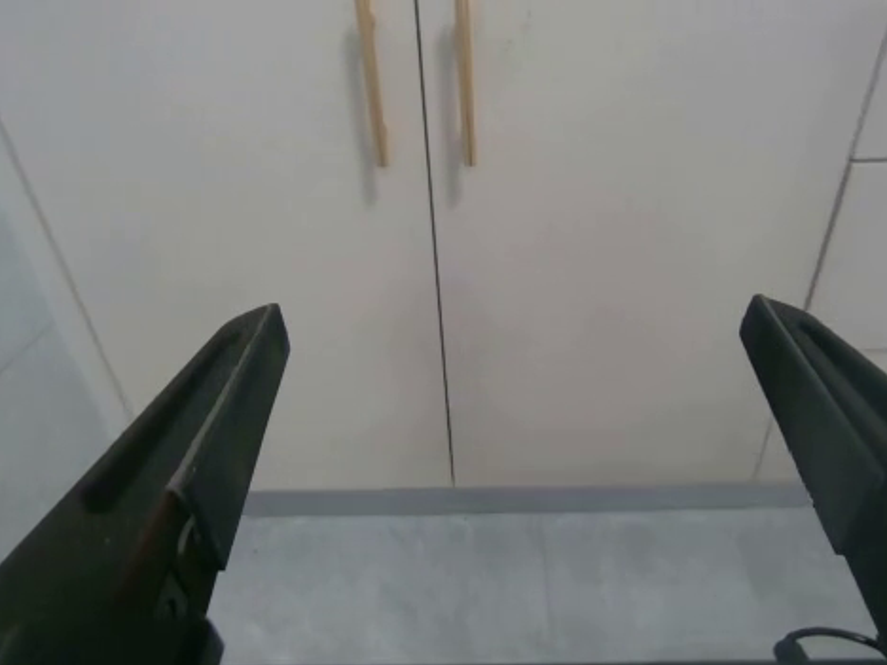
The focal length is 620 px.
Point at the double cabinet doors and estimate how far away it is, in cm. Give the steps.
Location: (417, 209)
Edges: (55, 244), (821, 244)
Size in pixels = 821 - 55 = 766 px
True size ≈ 78.7 cm
Depth = focal length * true size / size in pixels = 620 * 78.7 / 766 = 63.7 cm
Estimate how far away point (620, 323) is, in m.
0.689
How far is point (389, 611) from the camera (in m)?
0.829
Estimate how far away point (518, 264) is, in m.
0.643
